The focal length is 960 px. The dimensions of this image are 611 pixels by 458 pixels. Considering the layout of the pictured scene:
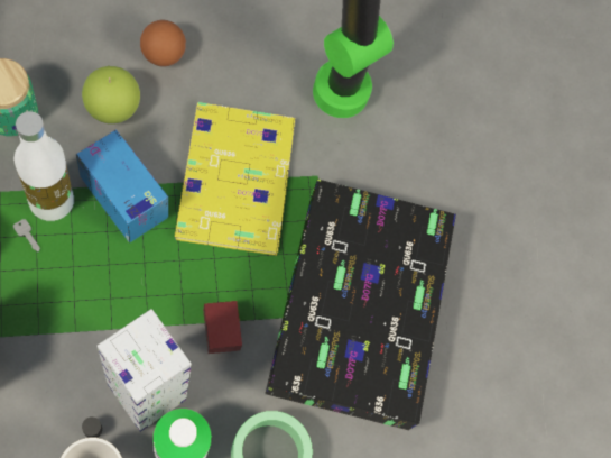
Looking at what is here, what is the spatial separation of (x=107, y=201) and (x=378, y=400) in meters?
0.432

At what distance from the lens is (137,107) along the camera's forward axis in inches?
52.06

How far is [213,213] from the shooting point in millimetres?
1305

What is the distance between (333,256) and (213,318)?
0.576 ft

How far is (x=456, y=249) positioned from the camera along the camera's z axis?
1.353m

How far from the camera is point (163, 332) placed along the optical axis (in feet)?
3.382

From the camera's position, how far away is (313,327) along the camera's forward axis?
1.222 meters

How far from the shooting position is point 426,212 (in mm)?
1299

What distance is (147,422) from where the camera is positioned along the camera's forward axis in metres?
1.175

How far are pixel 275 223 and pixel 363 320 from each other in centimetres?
18.7

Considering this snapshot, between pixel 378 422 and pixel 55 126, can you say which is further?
pixel 55 126

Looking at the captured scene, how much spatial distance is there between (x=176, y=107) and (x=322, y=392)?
46.2 cm

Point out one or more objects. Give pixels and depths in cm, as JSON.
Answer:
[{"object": "block", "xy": [222, 327], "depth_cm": 123.2}, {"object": "box", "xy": [145, 369], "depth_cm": 101.4}]

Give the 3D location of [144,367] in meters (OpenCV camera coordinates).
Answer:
(-0.172, 0.147, 1.015)

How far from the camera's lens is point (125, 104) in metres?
1.294

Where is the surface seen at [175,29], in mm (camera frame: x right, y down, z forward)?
(-182, -278, 1343)
